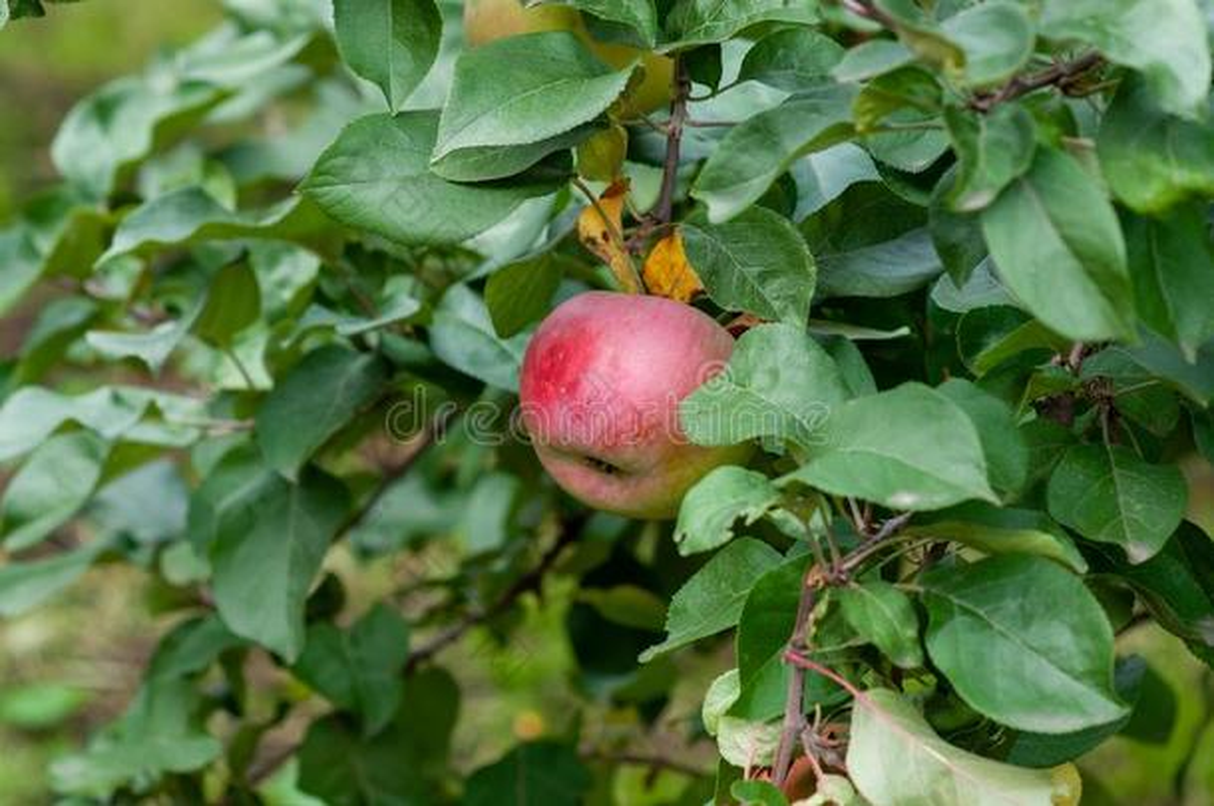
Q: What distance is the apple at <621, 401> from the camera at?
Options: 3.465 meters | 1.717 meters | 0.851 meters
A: 0.851 meters
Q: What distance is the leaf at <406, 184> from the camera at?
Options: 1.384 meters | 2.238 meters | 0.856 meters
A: 0.856 meters
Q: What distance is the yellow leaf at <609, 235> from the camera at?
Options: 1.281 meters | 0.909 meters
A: 0.909 meters
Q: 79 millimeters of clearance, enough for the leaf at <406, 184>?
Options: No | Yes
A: Yes
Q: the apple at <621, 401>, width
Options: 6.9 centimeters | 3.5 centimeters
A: 6.9 centimeters
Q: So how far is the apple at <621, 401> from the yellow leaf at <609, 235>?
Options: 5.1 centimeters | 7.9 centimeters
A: 7.9 centimeters
